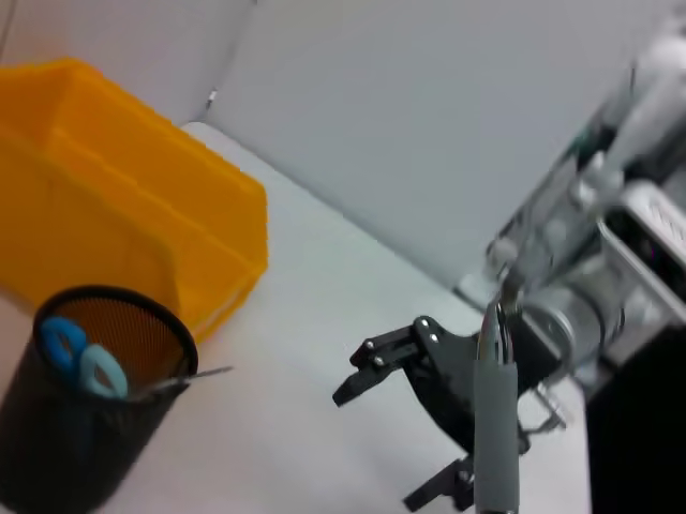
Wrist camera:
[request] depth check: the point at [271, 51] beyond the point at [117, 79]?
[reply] Yes
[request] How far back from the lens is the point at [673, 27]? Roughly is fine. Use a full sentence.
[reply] The estimated depth of the point at [673, 27] from the camera is 195 cm.
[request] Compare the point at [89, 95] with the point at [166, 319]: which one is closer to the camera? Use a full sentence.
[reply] The point at [89, 95] and the point at [166, 319] differ in depth, and the closer of them is the point at [166, 319].
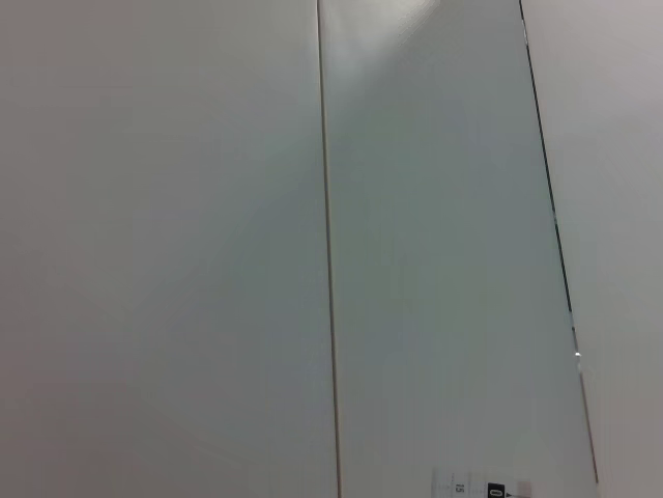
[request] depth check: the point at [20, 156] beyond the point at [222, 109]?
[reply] No
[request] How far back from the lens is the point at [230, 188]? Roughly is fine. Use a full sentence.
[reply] The estimated depth of the point at [230, 188] from the camera is 51 cm.
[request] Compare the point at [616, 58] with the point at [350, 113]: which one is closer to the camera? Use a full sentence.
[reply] The point at [616, 58] and the point at [350, 113] differ in depth, and the closer of them is the point at [350, 113].
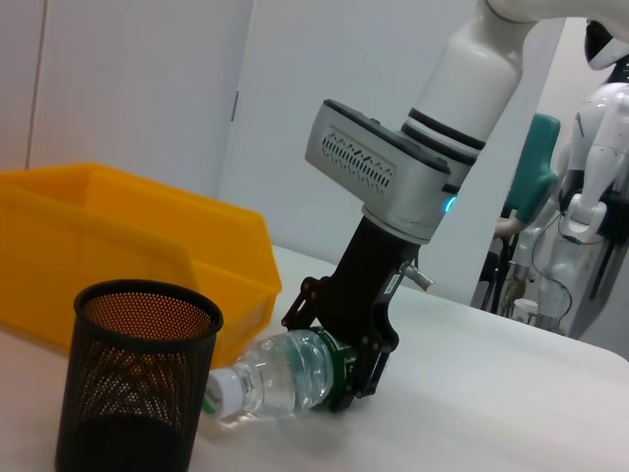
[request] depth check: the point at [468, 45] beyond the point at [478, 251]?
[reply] No
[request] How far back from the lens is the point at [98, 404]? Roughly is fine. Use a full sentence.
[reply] The estimated depth of the point at [98, 404] from the camera is 32 cm.
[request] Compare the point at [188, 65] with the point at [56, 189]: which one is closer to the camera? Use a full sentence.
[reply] The point at [188, 65] and the point at [56, 189] differ in depth, and the closer of them is the point at [56, 189].
